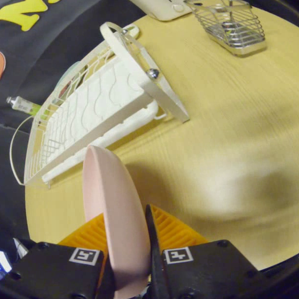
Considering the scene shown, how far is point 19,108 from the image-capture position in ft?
1.477

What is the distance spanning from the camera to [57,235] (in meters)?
0.285

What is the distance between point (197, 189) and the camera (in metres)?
0.162

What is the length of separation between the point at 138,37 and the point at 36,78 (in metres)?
0.636

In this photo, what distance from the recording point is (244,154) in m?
0.144

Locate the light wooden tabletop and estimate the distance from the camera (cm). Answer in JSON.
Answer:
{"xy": [256, 128], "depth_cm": 14.2}

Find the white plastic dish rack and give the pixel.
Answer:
(95, 112)

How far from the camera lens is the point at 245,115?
0.504 feet

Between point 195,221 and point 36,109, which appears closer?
point 195,221

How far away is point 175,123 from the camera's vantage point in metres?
0.207

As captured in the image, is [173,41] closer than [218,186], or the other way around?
[218,186]

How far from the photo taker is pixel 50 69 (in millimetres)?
585

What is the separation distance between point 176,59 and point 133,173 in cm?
24.2

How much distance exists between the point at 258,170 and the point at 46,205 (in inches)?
19.34

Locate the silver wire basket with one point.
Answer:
(232,25)

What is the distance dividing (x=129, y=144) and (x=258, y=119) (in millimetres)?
186

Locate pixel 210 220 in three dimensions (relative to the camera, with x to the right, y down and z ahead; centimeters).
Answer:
(6.6, 8.5, 14.1)

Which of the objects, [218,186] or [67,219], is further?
[67,219]

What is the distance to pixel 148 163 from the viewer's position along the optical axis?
21.0cm

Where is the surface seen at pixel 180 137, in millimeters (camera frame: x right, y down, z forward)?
(39, -17, 196)
